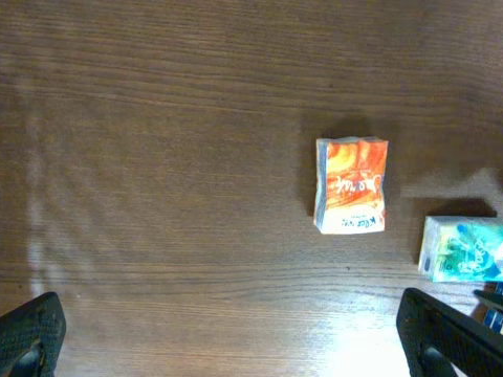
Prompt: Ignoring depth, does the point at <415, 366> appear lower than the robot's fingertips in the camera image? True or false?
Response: True

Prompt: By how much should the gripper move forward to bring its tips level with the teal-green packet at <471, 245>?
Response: About 0.159 m

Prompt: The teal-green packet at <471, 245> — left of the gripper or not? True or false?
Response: False

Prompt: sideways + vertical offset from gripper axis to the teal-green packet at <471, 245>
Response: 0.196 m to the right / 0.092 m down

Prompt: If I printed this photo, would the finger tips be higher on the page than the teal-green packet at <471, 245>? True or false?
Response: False

